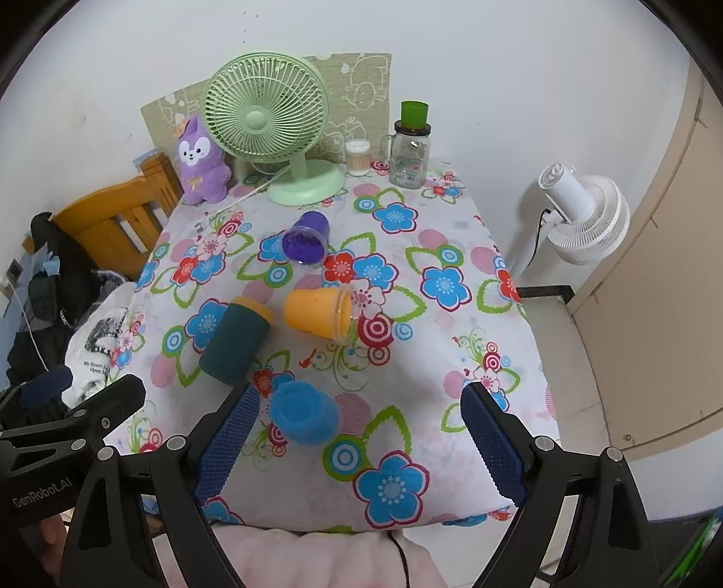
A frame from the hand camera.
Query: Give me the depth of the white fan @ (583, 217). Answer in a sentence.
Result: The photo places the white fan @ (583, 217) at a depth of 529 mm.
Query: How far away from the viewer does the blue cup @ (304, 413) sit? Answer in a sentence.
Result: The camera's distance to the blue cup @ (304, 413) comes out to 246 mm.
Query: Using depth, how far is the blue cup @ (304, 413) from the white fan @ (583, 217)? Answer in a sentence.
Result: distance from the blue cup @ (304, 413) to the white fan @ (583, 217) is roughly 785 mm
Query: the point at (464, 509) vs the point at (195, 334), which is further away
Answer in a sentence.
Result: Of the point at (464, 509) and the point at (195, 334), the one with the larger depth is the point at (195, 334).
